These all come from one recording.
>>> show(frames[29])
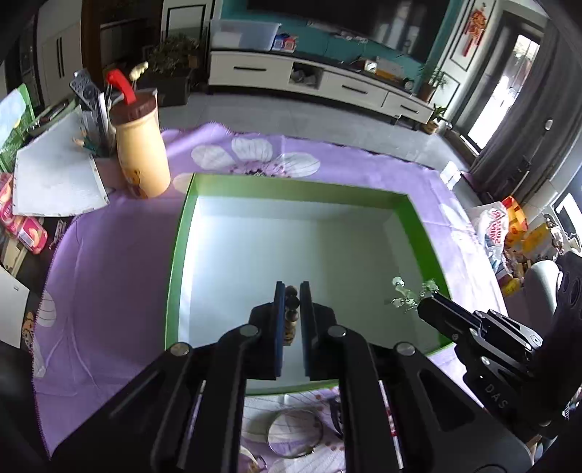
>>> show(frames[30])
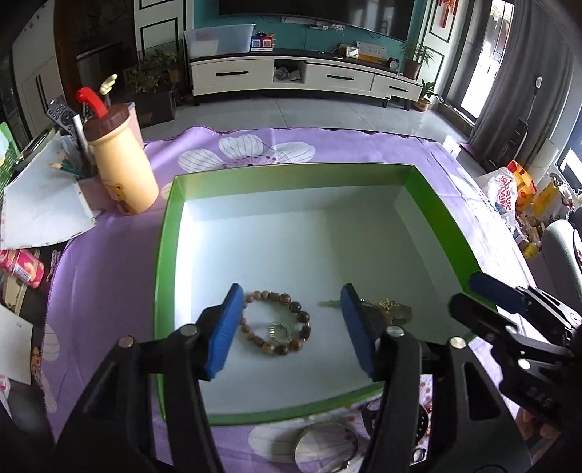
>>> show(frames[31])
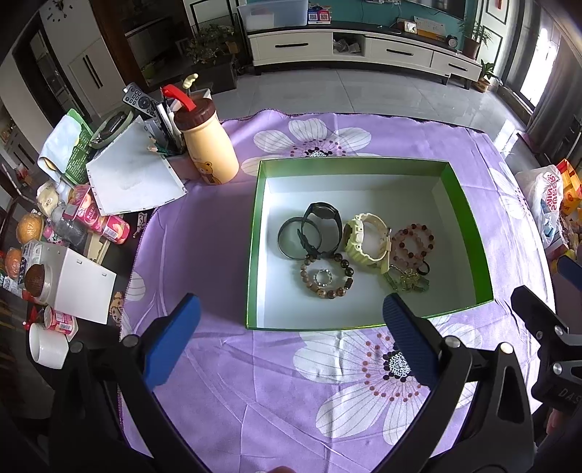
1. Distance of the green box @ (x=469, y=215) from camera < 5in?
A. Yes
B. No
B
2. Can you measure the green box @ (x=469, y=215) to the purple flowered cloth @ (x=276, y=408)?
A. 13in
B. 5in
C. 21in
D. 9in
A
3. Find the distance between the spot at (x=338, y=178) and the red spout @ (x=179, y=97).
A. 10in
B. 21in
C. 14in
A
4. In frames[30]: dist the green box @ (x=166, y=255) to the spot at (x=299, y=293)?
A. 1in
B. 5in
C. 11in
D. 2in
B
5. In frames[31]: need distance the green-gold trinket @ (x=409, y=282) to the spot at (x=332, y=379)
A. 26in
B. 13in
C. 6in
C
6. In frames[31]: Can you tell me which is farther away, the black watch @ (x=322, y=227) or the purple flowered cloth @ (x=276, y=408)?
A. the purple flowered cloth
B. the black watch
B
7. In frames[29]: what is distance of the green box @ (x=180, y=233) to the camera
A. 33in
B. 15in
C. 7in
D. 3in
C
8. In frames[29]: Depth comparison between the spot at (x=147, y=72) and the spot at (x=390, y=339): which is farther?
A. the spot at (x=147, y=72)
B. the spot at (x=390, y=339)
A
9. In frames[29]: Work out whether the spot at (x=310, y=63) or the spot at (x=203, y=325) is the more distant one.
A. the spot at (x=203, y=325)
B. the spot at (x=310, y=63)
B
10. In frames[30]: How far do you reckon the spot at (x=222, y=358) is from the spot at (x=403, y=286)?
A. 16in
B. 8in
B
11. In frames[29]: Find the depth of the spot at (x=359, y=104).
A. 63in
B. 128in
A
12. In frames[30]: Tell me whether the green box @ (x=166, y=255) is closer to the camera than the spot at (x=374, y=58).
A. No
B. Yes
B
